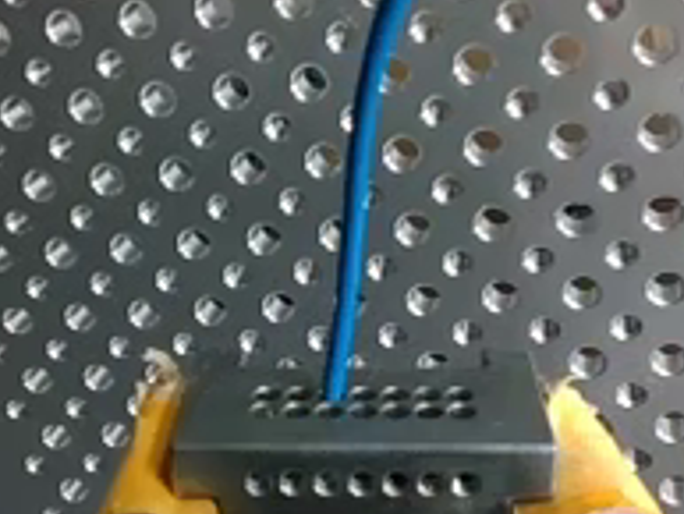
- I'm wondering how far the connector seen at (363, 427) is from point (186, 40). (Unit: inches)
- ~6.6 inches
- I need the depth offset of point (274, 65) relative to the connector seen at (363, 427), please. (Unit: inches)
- ~5.6 inches
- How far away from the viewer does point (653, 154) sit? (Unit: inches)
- ~9.7 inches
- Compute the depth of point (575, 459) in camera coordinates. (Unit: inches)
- ~4.6 inches
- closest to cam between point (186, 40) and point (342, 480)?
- point (342, 480)
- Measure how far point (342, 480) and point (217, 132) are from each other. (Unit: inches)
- ~6.6 inches
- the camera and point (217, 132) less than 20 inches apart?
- yes
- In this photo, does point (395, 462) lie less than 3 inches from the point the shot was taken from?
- no
